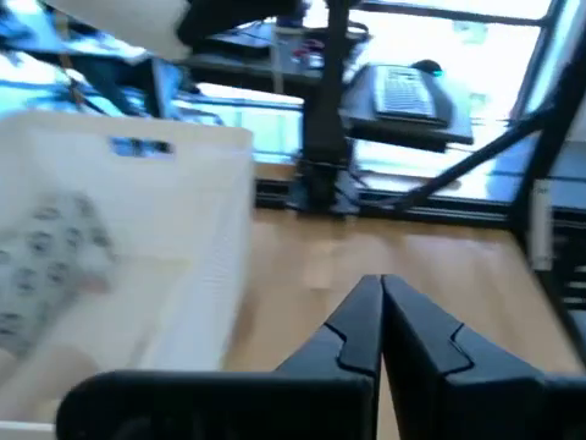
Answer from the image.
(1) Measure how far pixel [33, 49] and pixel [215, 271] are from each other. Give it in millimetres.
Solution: About 2012 mm
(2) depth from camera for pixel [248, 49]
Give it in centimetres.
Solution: About 105 cm
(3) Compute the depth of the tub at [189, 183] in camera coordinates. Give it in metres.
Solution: About 0.53 m
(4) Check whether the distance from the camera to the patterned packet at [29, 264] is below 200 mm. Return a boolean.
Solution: False
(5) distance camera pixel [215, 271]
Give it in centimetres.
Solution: About 36 cm
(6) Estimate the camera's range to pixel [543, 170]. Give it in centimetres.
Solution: About 62 cm
